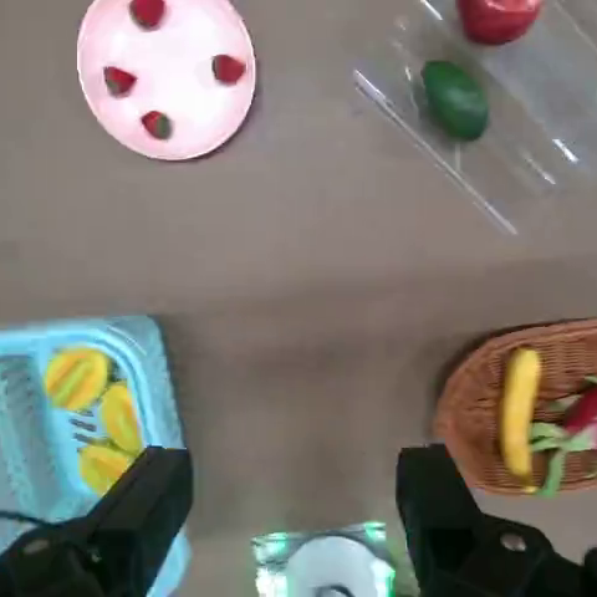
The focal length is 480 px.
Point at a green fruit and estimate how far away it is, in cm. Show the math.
Position in the image: (454, 96)
Edge pixels: (449, 62), (464, 139)
Span in the image = sqrt((464 - 449)**2 + (139 - 62)**2) = 78 px
True span ~ 8.3 cm
Distance from the camera = focal length * true span / span in the image = 480 * 8.3 / 78 = 51.1 cm
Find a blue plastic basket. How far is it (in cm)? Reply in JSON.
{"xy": [4, 448], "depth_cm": 55.8}
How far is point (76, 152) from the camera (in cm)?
57.8
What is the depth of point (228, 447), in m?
0.688
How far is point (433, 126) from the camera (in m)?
0.600
